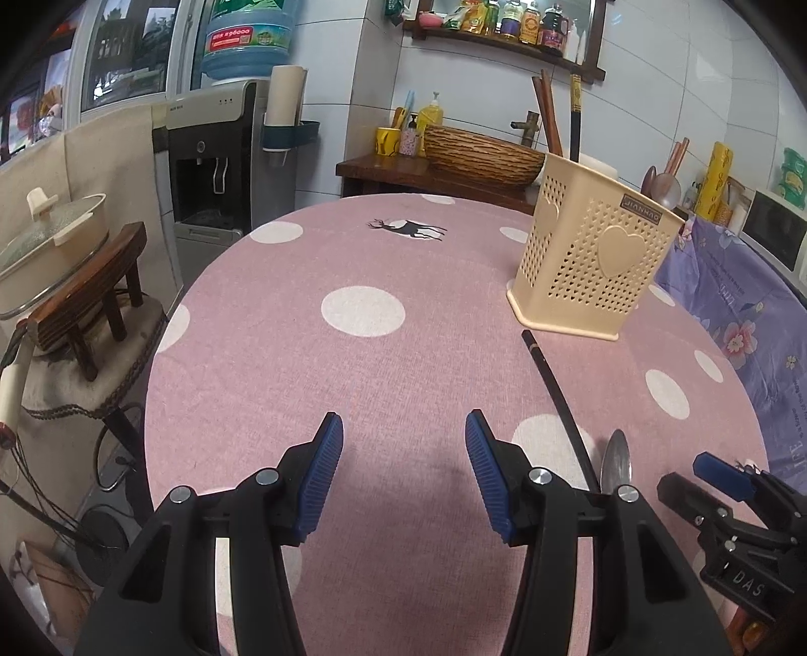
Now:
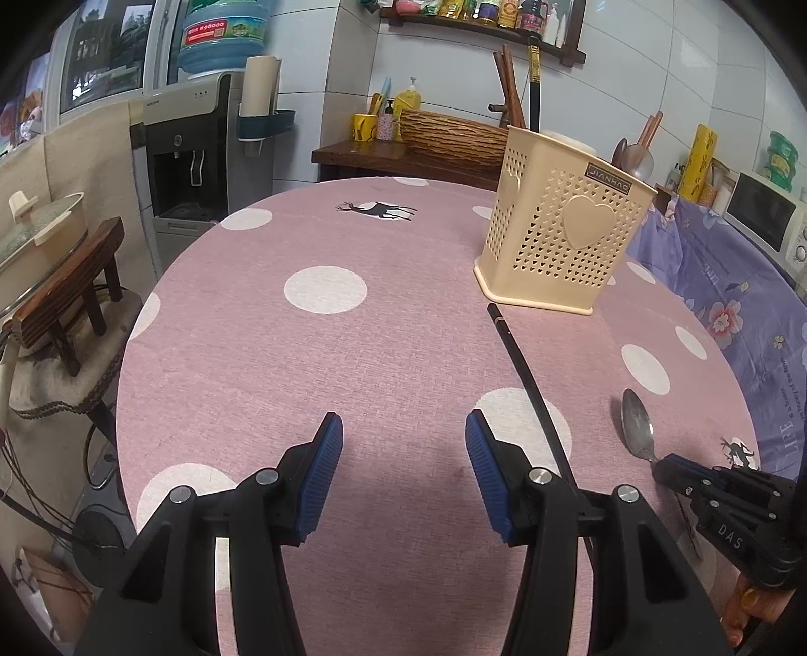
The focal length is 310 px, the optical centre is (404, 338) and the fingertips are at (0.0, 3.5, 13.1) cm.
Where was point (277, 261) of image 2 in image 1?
[309, 278]
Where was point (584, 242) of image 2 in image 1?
[615, 271]
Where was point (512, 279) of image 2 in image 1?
[546, 305]
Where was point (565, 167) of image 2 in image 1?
[602, 198]
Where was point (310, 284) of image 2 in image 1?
[347, 305]
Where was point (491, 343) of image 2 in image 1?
[527, 370]
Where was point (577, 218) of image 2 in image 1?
[611, 248]
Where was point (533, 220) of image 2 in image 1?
[570, 249]
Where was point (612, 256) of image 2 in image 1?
[640, 284]
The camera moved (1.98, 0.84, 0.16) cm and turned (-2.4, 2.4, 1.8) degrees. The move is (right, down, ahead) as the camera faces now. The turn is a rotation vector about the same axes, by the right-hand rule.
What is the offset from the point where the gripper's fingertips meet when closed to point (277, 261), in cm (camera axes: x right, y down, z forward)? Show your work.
Same point in image 1: (309, 278)
Lens distortion: too large to triangulate
Depth ≈ 27.3 cm
Right of the camera ≈ -12.2 cm
Down from the camera ≈ -7.4 cm
Offset = (right, down, depth) - fingertips = (-12.2, -7.4, 27.3) - (0.0, 3.5, 13.1) = (-12.2, -10.9, 14.2) cm
Would the fingertips close on that exact spot? no
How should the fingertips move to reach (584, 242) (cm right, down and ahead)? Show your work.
Same point in image 1: (615, 271)
Lens distortion: too large to triangulate
Depth ≈ 23.0 cm
Right of the camera ≈ 15.8 cm
Down from the camera ≈ -8.4 cm
Offset = (right, down, depth) - fingertips = (15.8, -8.4, 23.0) - (0.0, 3.5, 13.1) = (15.8, -11.9, 9.9) cm
Would the fingertips close on that exact spot? no
